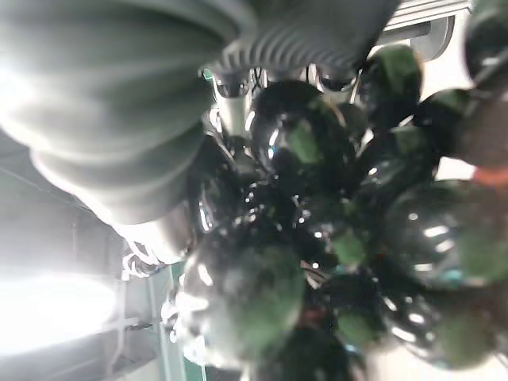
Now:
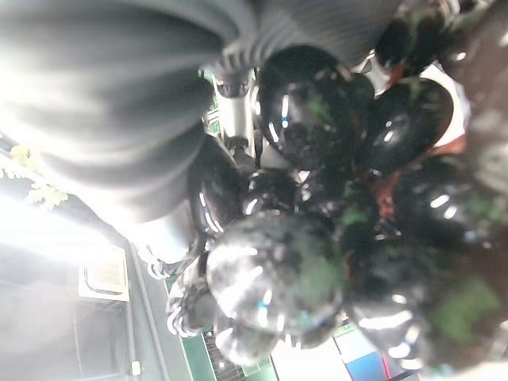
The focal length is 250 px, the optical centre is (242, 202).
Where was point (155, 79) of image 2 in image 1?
on the gripper
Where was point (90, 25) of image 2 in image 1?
on the gripper
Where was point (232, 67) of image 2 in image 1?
on the gripper
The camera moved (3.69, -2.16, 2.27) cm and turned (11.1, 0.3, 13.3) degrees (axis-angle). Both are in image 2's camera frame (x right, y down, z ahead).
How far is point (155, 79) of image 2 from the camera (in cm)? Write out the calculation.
Match in image 1: it moves with the camera, so can't triangulate
Depth ≈ 5.4 cm
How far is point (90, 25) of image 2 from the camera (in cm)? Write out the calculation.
Match in image 1: it moves with the camera, so can't triangulate
Depth ≈ 4.4 cm
